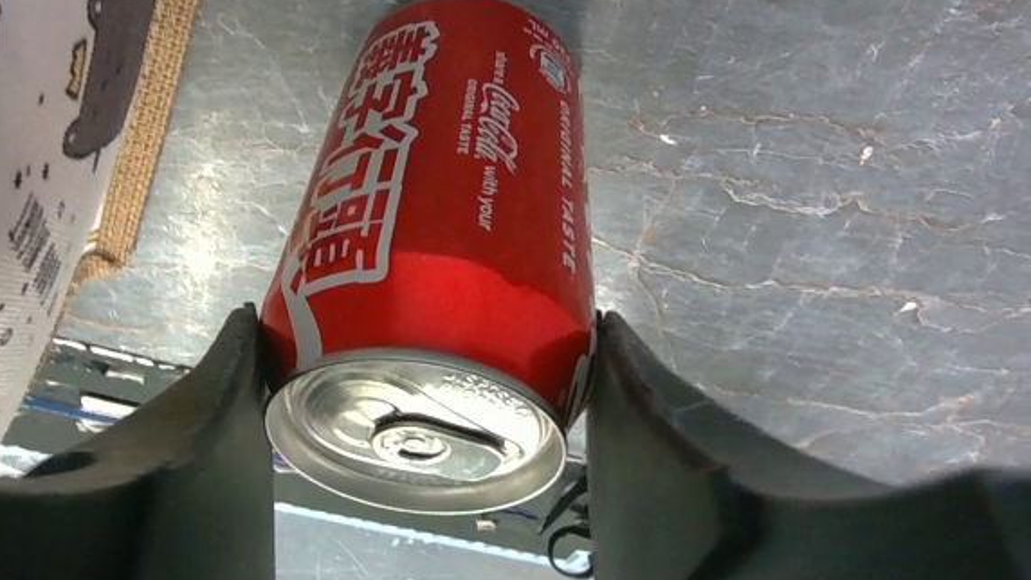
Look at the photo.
the can breadth - 6.0 cm
the can longest visible dimension - 12.0 cm
depth of the can - 11.4 cm
